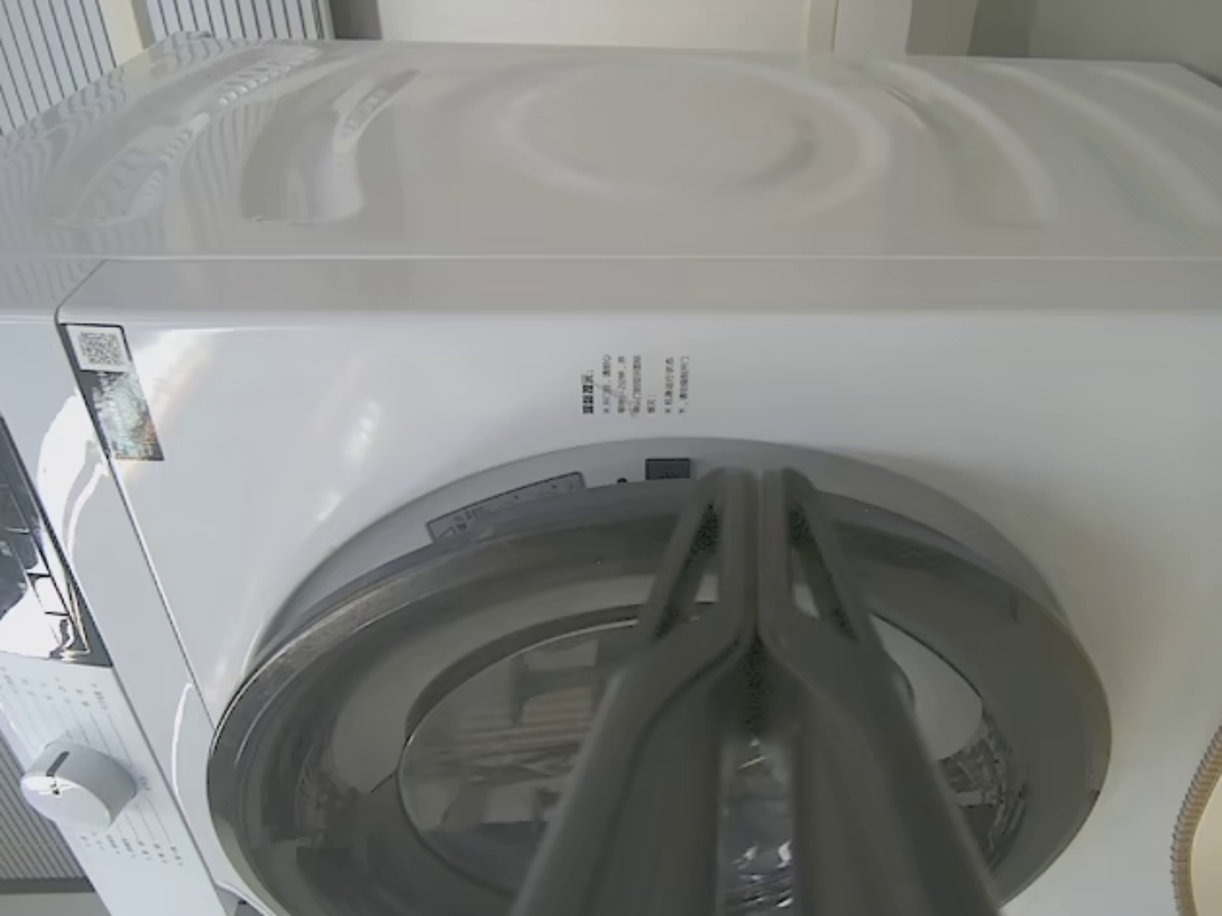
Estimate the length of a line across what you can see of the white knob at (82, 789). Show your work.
Physical size ≈ 5.4 cm
Endpoints: (31, 764), (121, 809)
Size in pixels = √((121 - 31)² + (809 - 764)²) = 101 px
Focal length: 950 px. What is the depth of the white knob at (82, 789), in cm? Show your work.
Depth = focal length × physical size / size in pixels = 950 × 5.4 / 101 = 50.8 cm
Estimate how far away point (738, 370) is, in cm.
41.9
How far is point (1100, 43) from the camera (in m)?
0.96
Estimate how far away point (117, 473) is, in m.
0.42
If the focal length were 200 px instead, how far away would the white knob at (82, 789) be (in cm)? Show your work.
Depth = focal length × physical size / size in pixels = 200 × 5.4 / 101 = 10.7 cm
